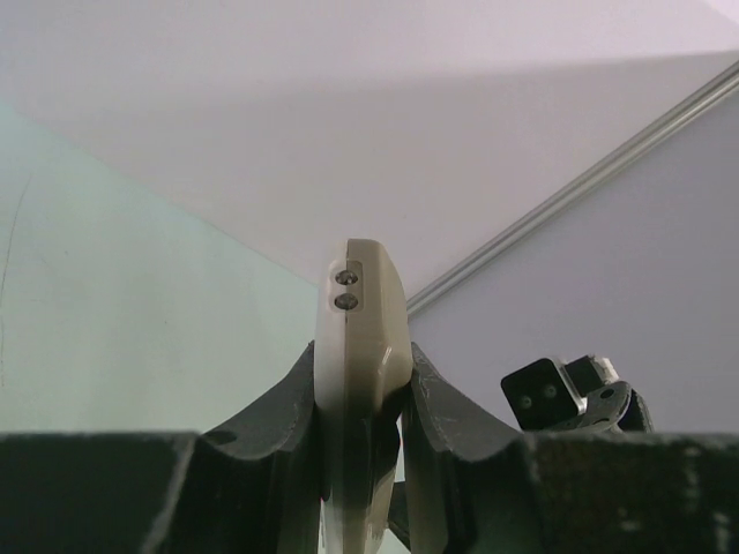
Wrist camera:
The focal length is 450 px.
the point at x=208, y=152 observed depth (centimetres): 61
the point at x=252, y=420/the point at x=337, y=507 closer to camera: point at x=252, y=420
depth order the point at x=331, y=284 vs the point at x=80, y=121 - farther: point at x=80, y=121
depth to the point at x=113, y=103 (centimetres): 53
